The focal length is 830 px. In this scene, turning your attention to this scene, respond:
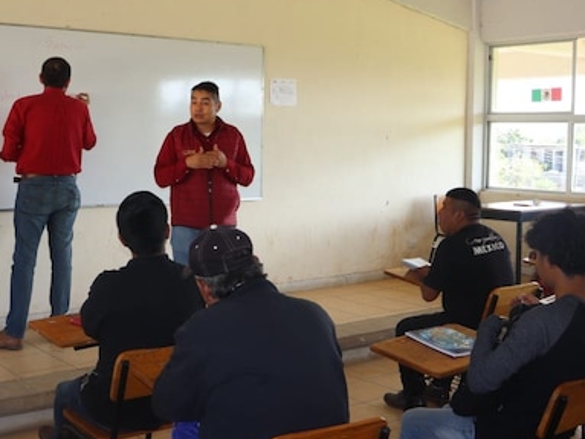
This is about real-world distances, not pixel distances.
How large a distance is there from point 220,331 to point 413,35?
6.32 m

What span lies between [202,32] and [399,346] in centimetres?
381

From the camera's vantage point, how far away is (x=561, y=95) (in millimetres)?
8159

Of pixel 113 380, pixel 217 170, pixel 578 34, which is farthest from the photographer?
pixel 578 34

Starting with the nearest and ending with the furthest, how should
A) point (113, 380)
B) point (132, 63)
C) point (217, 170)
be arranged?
point (113, 380) < point (217, 170) < point (132, 63)

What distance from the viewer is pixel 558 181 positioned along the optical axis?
830 centimetres

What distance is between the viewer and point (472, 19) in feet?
27.8

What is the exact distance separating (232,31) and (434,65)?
8.20 feet

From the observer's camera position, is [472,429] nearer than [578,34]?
Yes

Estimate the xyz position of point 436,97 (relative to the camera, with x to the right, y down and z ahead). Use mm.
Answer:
(1395, -1194, 8239)

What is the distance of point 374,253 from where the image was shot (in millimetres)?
7777

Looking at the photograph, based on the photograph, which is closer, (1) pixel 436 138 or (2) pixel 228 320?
(2) pixel 228 320

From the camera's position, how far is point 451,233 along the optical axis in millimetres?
4029

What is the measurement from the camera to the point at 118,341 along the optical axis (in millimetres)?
2839

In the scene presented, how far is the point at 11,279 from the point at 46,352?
484 mm

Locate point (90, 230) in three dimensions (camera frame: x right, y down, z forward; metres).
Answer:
(-1.44, 0.08, 5.86)

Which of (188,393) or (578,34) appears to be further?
(578,34)

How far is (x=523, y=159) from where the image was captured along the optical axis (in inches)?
335

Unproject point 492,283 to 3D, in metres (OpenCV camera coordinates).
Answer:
(0.92, 0.30, 3.91)

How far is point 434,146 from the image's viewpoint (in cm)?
831

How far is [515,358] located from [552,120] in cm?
622

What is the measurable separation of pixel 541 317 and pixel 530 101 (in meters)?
6.29

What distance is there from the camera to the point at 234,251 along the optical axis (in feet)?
7.29
